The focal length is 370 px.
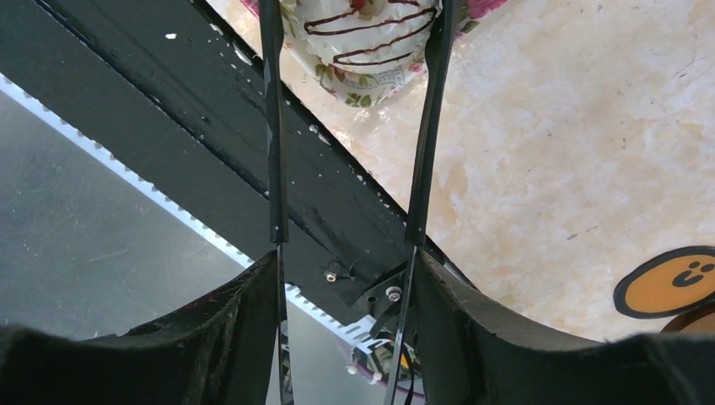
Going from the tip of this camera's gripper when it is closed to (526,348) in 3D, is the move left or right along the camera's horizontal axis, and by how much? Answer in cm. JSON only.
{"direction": "right", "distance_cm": 2.7}

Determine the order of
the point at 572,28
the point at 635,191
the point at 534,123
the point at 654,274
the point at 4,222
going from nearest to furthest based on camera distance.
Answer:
1. the point at 572,28
2. the point at 534,123
3. the point at 635,191
4. the point at 4,222
5. the point at 654,274

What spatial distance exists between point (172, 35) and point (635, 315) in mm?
421

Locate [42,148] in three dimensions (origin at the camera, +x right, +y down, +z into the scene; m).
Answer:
(-0.209, -0.037, 0.238)

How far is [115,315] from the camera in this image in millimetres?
333

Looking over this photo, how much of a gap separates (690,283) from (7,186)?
1.746ft

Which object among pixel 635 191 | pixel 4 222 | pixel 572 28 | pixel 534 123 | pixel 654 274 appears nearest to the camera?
pixel 572 28

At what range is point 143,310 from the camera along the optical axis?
328mm

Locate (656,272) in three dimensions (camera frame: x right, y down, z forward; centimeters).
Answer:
(24.3, 5.5, 29.3)

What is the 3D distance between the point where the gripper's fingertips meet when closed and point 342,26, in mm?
108

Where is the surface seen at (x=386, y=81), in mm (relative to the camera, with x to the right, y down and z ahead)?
(16, -69, 203)

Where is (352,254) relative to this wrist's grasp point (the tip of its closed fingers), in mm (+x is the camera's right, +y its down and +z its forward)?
(0, 18, 138)

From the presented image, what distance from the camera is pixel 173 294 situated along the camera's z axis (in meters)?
0.316

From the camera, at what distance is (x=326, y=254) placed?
286 mm

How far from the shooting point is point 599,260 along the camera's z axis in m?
0.290

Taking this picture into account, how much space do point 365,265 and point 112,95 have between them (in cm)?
20.6

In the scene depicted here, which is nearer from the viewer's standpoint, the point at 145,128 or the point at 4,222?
the point at 145,128

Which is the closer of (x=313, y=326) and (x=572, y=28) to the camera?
(x=572, y=28)

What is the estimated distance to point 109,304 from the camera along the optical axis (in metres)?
0.324

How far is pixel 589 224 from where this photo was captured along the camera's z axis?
0.885 ft

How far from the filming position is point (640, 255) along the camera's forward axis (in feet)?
0.938

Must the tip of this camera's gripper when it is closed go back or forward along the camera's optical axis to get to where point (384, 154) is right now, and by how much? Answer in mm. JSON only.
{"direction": "forward", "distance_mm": 92}

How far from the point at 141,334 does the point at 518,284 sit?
0.303 metres

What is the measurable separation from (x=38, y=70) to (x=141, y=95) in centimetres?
5.7

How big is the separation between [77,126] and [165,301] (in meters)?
0.165

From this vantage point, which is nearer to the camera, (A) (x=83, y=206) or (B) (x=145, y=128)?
(B) (x=145, y=128)

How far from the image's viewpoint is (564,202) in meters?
0.259
